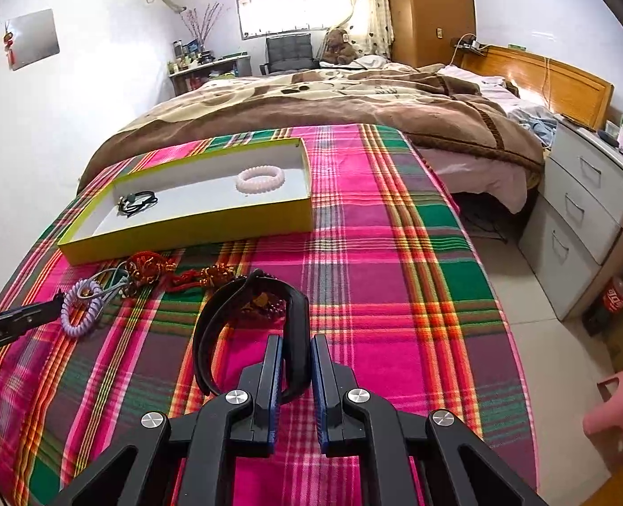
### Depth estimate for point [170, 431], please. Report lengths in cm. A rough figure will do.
Measured from the camera, point [170, 431] is 6 cm away.

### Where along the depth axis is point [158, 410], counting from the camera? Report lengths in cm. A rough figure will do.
From where the picture was taken, point [158, 410] is about 12 cm away.

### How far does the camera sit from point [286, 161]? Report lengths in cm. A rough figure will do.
The camera sees point [286, 161] at a depth of 32 cm.

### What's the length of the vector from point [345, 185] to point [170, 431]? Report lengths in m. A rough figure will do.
The distance separating point [345, 185] and point [170, 431] is roughly 0.27 m.

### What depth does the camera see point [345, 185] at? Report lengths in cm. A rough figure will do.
The distance between the lens and point [345, 185] is 28 cm.

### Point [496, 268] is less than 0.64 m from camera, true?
No

